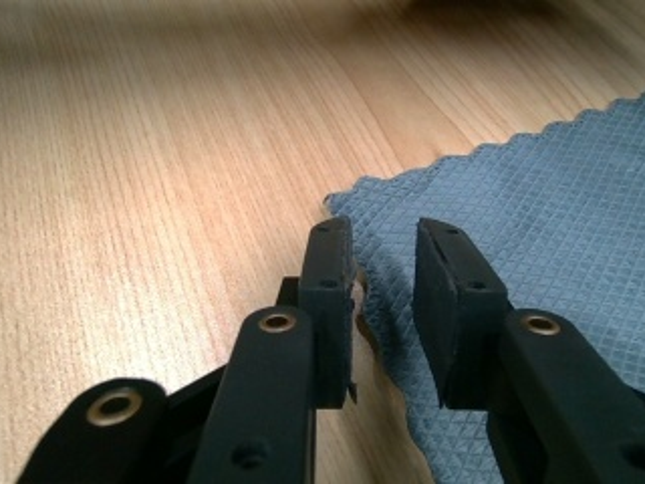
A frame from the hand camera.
Using depth, how far is the cloth seen at (627,220) from the point at (543,204) in centimeters? Answer: 2.4 cm.
Judging by depth only, is the point at (57,359) nearer to the viewer than the point at (577,152)? (Y/N) Answer: Y.
Depth to the cloth seen at (627,220), please. [centimeters] Answer: 12.1 cm.
Let me know the depth of the point at (373,436). [centimeters] Answer: 9.6 cm.
Distance of the point at (601,269) from the lens in centimeters? Answer: 11.4 cm.
Find out if the point at (125,63) is farther than 20 cm from the camera
(Y/N) Answer: N.
Report the point-to-point distance between the point at (57,359) and the point at (577,152). [centimeters] Answer: 15.6 cm.
Give me the depth of the point at (492,146). [centimeters] Answer: 13.6 cm.
